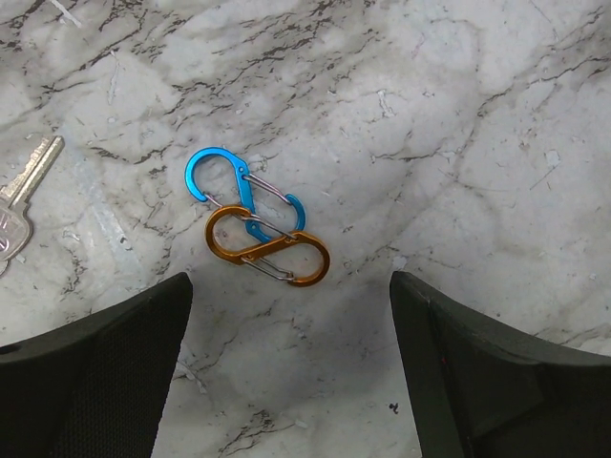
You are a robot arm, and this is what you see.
Using clock directions with 12 straight ahead, is the silver key at (15, 226) nearer 3 o'clock or 9 o'clock for someone behind the camera facing the same way? Answer in JSON. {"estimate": "9 o'clock"}
If the silver key at (15, 226) slid steadily leftward across the picture while the orange carabiner at (255, 253) stayed put, would their side-to-side gap shrink at first? Answer in JSON. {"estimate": "no"}
